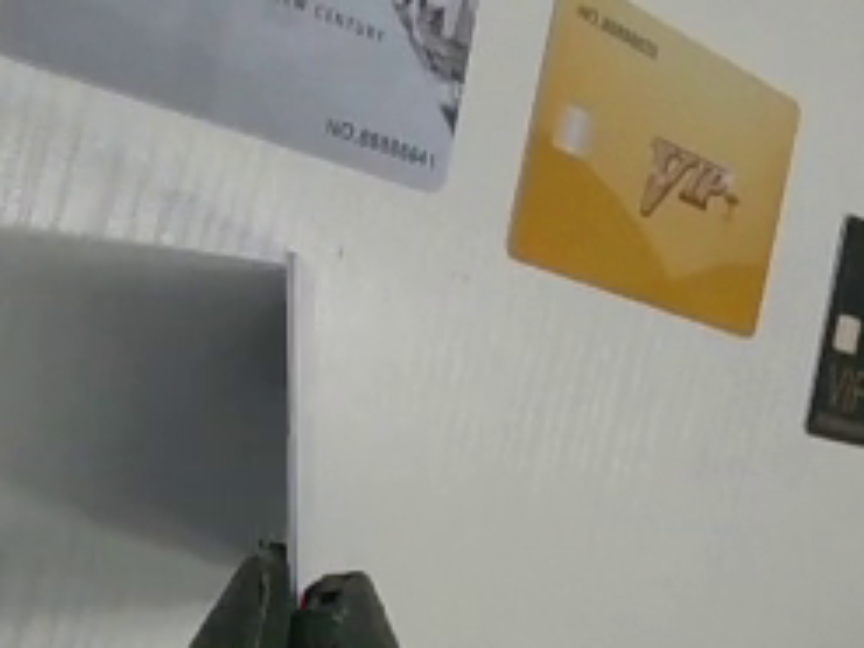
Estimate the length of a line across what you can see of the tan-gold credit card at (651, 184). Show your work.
Physical size ≈ 5.3 cm
Edge pixels: (629, 297), (682, 36)
Size in the image = √((682 - 629)² + (297 - 36)²) = 266 px
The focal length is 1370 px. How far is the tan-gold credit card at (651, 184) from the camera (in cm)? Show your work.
Distance = focal length · physical size / size in the image = 1370 · 5.3 / 266 = 27.3 cm
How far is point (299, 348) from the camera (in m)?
0.216
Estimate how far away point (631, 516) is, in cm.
28.6
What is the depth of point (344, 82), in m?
0.217
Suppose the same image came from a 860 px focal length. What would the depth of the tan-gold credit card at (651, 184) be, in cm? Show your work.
Distance = focal length · physical size / size in the image = 860 · 5.3 / 266 = 17.1 cm
